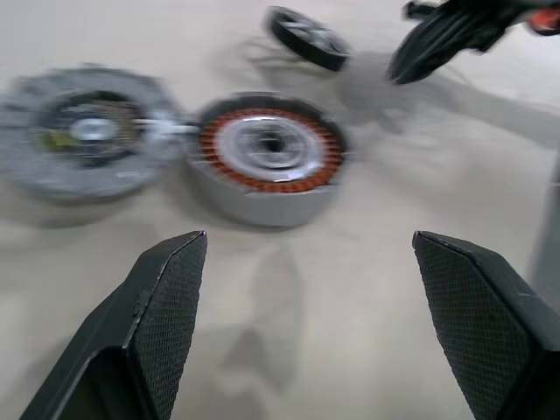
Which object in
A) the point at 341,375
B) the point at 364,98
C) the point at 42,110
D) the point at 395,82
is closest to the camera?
the point at 341,375

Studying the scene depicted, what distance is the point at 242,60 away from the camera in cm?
28.9

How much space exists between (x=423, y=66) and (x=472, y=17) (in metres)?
0.04

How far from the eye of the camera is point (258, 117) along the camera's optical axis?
0.671 feet

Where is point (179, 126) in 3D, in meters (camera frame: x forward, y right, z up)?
(0.174, -0.050, 0.045)

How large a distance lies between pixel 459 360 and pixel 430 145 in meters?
0.21

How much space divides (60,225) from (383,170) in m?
0.19

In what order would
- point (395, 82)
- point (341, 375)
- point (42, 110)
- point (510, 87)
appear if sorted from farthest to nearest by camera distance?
point (510, 87) > point (395, 82) > point (42, 110) > point (341, 375)

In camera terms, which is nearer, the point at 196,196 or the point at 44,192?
the point at 44,192

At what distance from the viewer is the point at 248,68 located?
283 mm

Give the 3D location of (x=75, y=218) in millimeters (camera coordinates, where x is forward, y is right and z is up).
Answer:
(168, -99, -1)

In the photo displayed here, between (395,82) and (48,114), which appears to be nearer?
(48,114)

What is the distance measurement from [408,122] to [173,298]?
253mm

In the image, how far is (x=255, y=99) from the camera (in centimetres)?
21.0

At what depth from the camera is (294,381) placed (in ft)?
0.44

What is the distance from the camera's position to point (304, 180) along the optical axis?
0.18 m

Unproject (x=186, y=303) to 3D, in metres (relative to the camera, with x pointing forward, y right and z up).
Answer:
(0.087, -0.023, -0.022)

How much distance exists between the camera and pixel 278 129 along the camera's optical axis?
0.656 ft

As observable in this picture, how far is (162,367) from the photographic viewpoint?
0.07 metres

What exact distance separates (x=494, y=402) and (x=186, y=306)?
0.07 metres

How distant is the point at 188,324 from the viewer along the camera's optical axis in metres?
0.09

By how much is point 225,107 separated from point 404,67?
0.427 ft
